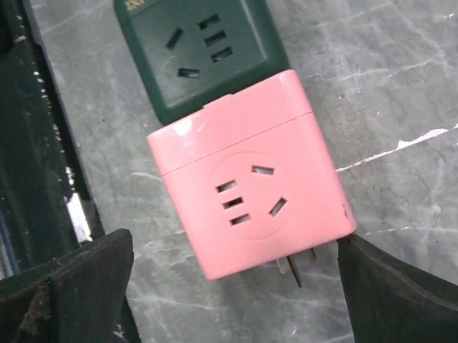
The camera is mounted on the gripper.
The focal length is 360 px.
Q1. How wide should I open the fingers to get around the pink power strip at pixel (244, 162) (centimetres)? Just the number.
A1. 5.7

Q2. Please report the distance between the lens and the pink power strip at pixel (244, 162). I need it in centimetres. Just the number.
A2. 12.2

